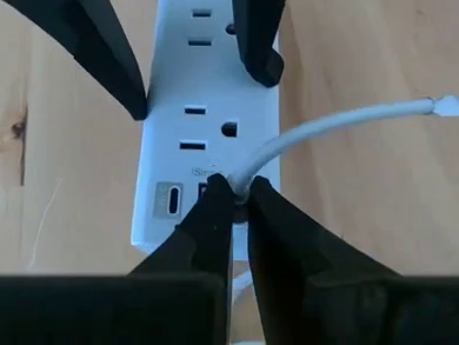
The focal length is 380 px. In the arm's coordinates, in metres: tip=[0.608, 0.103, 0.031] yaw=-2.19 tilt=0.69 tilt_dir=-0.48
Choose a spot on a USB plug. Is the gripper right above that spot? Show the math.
USB plug: at (240, 187)
Where the gripper would land: (243, 210)
Offset right in the picture ≈ 0.000 m
Offset up in the picture ≈ 0.000 m
Picture right, in the arm's axes = (cos(yaw), sin(yaw)) = (cos(-2.19), sin(-2.19)) = (-0.580, -0.814)
Picture up, in the arm's axes = (-sin(yaw), cos(yaw)) = (0.814, -0.580)
Move = offset right · picture right + offset up · picture up = 0.000 · (-0.580, -0.814) + 0.000 · (0.814, -0.580) = (0.000, 0.000) m
Target = tip + move = (0.608, 0.103) + (0.000, 0.000) = (0.608, 0.103) m
Distance to move = √(0.000² + 0.000²) = 0.000 m
Lined up (within 0.02 m)? 0.000 < 0.02, so yes
